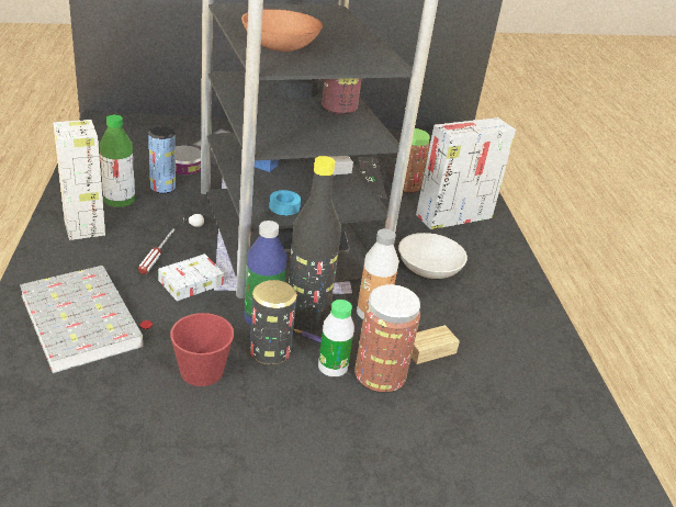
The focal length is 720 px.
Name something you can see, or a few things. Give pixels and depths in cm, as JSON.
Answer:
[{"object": "book", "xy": [80, 318], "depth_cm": 113.3}, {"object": "can", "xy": [162, 159], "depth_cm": 146.5}, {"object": "box", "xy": [80, 178], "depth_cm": 128.0}, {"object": "bottle", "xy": [337, 339], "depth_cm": 108.3}]

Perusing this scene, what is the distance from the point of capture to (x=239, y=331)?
3.892 feet

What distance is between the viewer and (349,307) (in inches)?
42.32

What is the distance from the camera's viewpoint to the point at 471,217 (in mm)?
1551

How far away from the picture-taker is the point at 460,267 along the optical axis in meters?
1.345

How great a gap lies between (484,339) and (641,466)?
1.021ft

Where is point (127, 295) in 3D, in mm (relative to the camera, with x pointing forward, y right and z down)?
(1229, -359, 72)

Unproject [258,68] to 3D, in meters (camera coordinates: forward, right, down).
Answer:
(1.027, -0.114, -0.265)

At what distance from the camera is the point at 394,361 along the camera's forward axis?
1069mm

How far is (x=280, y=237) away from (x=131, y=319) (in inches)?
14.33

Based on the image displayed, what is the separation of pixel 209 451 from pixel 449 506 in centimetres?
32.8

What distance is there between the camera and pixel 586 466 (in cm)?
103.6

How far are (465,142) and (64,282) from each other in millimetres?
790

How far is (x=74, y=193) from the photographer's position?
129.2 centimetres

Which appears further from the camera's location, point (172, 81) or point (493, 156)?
point (172, 81)

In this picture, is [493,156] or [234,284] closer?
[234,284]

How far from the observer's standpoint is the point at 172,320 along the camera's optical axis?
1.190 meters
